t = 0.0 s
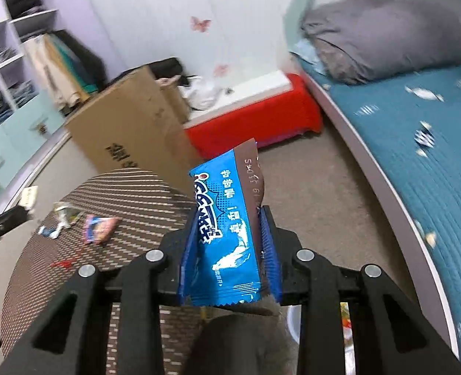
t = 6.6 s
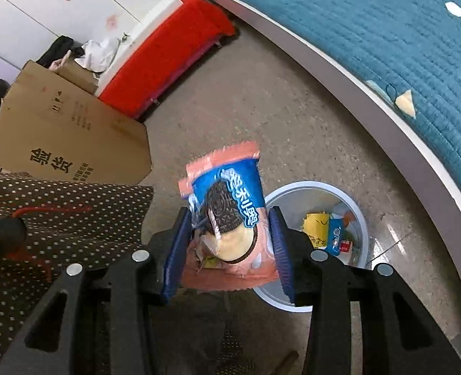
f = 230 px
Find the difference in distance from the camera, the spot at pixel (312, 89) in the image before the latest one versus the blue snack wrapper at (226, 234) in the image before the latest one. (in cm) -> 105.1
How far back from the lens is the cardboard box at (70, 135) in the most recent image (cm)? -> 78.8
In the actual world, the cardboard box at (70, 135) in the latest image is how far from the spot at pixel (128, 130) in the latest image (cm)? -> 36.4
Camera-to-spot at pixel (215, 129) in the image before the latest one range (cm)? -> 131.7
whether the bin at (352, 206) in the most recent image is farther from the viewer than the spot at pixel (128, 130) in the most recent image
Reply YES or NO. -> NO
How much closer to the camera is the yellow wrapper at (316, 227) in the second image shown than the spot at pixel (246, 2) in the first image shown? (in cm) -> 48.5
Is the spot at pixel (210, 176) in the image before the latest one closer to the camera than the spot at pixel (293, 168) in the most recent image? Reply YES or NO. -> YES
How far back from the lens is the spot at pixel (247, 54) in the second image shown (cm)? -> 95.8
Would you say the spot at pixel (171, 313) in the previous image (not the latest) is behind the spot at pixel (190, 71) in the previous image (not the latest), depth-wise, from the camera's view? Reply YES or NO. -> NO
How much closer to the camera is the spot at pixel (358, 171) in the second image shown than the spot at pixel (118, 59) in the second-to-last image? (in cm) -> 68.1
